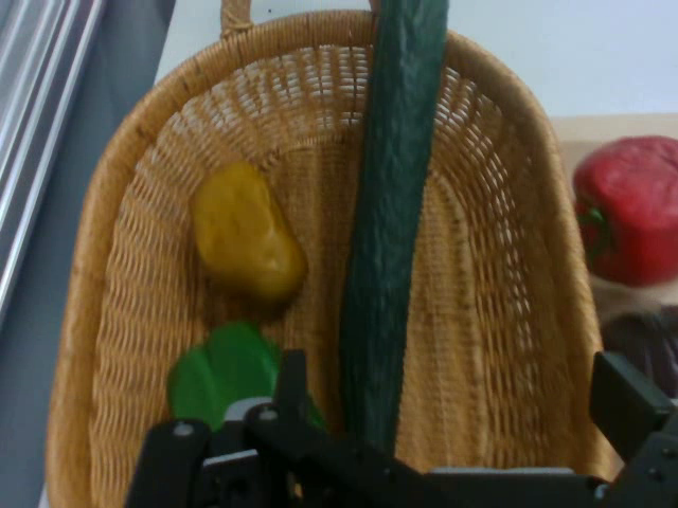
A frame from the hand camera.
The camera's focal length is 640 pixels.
- depth of the cucumber at (390, 212): 34.3 centimeters.
- estimated 3D distance, the cucumber at (390, 212) to the green pepper at (222, 374): 12.2 centimeters.
- lens-to-basket at (118, 274) distance: 37.6 centimeters.
- distance from the surface at (153, 354) to the red pepper at (635, 212): 27.9 centimeters.
